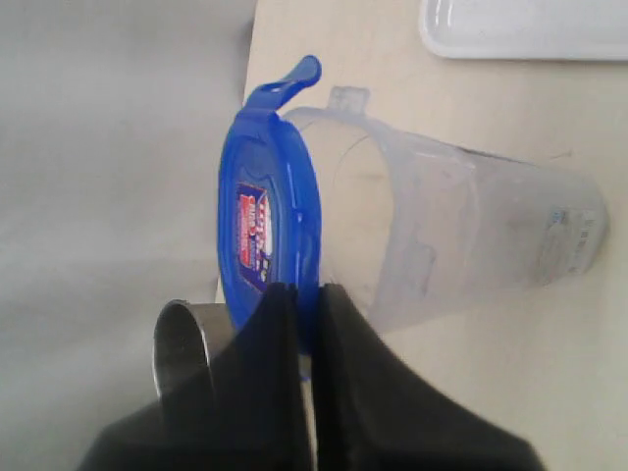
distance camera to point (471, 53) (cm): 29.1
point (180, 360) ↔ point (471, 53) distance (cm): 30.1
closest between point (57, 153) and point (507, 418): point (507, 418)
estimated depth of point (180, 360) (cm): 37.7
